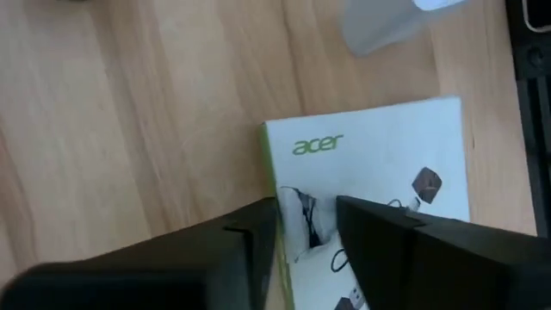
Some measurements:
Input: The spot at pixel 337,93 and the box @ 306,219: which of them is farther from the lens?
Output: The spot at pixel 337,93.
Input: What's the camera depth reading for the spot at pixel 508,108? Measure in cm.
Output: 13.1 centimetres.
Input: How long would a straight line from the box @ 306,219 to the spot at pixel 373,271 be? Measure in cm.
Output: 2.7 centimetres.
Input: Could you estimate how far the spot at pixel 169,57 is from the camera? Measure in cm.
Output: 10.1 centimetres.
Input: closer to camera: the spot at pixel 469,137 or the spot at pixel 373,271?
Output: The spot at pixel 373,271.
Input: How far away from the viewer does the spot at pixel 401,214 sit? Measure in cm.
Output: 7.5 centimetres.
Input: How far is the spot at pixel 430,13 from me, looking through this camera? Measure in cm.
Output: 7.7 centimetres.
